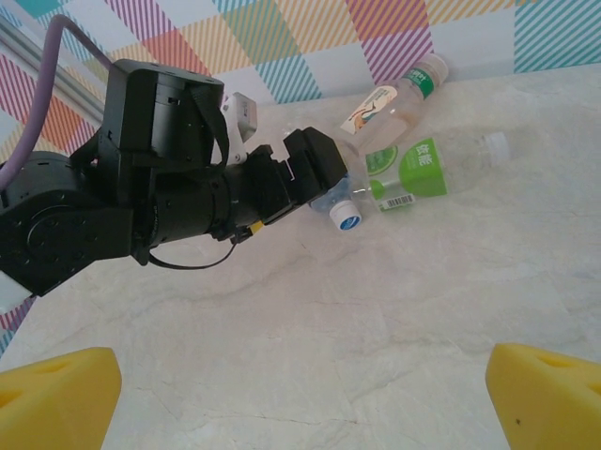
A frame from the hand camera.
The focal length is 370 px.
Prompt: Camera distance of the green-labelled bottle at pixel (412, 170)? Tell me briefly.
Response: About 37.1 centimeters.

